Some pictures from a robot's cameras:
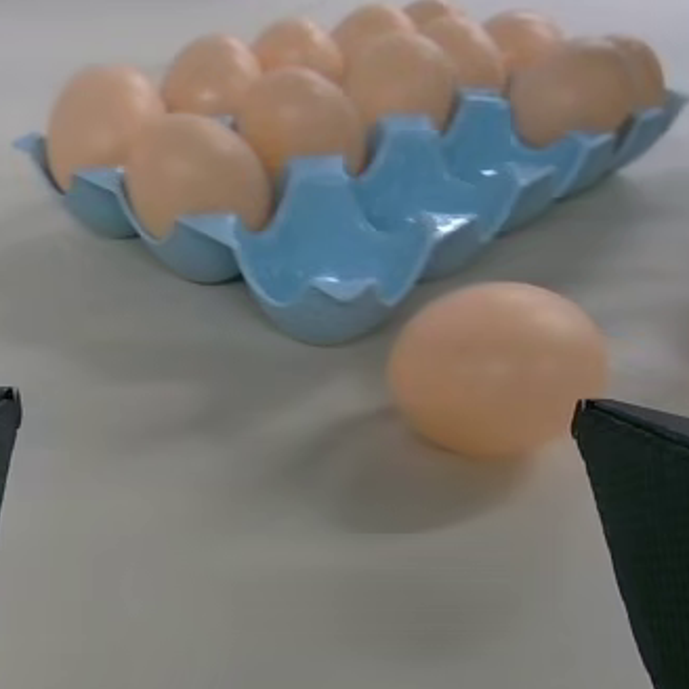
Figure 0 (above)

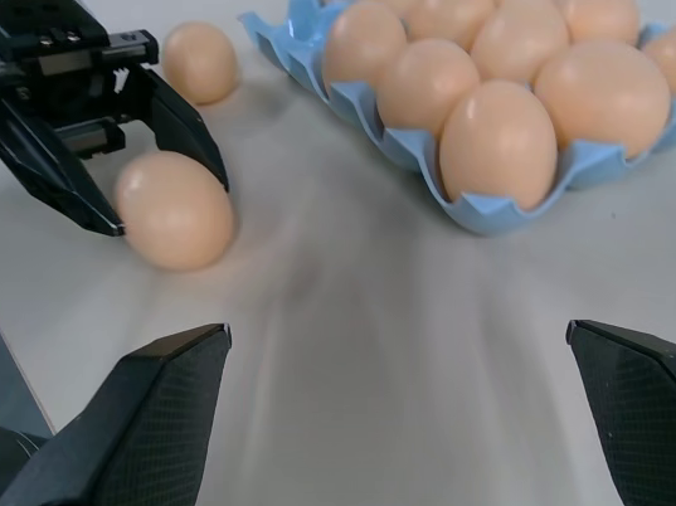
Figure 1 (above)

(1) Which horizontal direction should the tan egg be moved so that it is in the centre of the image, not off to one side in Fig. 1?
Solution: Right
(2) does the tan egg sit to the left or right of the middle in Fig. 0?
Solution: Right
